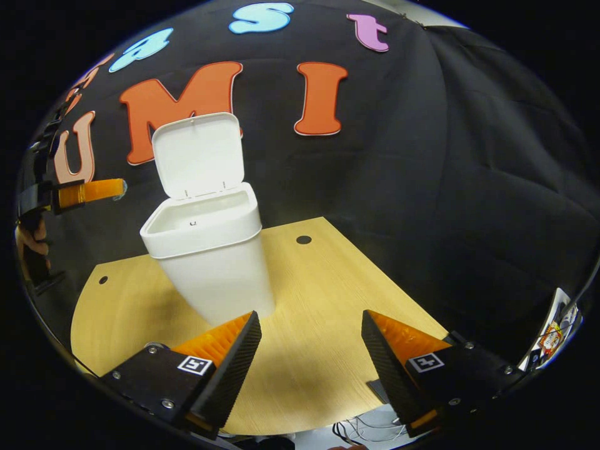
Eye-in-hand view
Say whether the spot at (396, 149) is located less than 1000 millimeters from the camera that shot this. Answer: Yep
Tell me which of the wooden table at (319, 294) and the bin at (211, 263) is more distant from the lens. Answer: wooden table
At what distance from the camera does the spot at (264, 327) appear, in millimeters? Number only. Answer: 385
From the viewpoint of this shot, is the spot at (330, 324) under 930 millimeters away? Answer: Yep
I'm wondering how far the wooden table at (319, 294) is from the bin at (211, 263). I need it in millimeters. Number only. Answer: 289
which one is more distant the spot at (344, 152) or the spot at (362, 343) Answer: spot at (344, 152)
